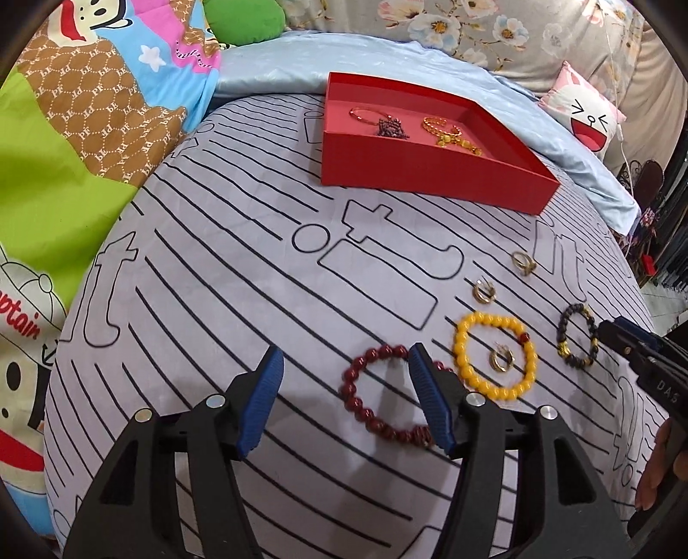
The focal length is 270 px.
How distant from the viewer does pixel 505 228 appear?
0.21 m

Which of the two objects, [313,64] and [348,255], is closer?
[348,255]

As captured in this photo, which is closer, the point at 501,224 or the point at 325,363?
the point at 325,363

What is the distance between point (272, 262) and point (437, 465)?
15.1 cm

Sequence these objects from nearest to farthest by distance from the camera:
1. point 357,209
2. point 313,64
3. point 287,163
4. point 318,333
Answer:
point 318,333 < point 357,209 < point 287,163 < point 313,64

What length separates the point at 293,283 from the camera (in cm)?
15.5

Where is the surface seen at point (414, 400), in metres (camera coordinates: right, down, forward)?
(0.036, 0.063, 0.125)

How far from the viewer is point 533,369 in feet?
0.44

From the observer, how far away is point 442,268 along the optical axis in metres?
0.17

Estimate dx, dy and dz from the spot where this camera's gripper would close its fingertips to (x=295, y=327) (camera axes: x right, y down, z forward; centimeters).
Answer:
(-2.6, -0.9, 0.9)

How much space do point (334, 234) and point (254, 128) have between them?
0.20 metres

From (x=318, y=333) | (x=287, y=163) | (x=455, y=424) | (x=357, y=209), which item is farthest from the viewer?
(x=287, y=163)

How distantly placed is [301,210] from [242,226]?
0.148ft

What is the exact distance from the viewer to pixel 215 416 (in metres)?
0.07

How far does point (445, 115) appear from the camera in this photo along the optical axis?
0.35 meters

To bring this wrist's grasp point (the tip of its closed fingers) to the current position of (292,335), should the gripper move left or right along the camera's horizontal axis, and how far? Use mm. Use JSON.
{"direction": "left", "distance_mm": 28}

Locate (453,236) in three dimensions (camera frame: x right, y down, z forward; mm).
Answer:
(85, -34, 193)

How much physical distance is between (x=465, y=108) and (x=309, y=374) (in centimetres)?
44.8

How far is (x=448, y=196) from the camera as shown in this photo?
0.22m

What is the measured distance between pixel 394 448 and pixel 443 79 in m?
0.67

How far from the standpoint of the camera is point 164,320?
129mm

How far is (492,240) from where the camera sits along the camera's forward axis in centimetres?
19.9

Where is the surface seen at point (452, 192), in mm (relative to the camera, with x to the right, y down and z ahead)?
(96, -78, 214)

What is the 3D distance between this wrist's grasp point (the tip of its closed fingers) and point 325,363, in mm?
13

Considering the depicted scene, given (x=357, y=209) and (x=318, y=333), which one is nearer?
(x=318, y=333)

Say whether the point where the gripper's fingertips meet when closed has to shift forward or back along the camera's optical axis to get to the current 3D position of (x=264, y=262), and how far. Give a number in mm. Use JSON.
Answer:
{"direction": "forward", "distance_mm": 30}

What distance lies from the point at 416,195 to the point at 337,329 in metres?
0.14
